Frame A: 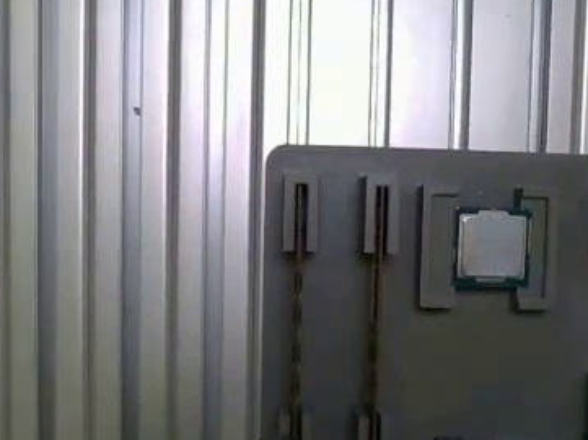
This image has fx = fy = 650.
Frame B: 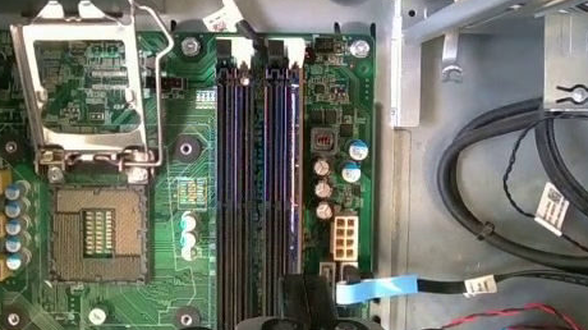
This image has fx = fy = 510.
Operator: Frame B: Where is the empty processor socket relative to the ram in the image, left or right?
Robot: Left
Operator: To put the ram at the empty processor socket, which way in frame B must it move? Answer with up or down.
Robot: Down
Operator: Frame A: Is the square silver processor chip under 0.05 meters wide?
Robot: Yes
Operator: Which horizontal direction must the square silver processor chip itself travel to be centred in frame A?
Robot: Left
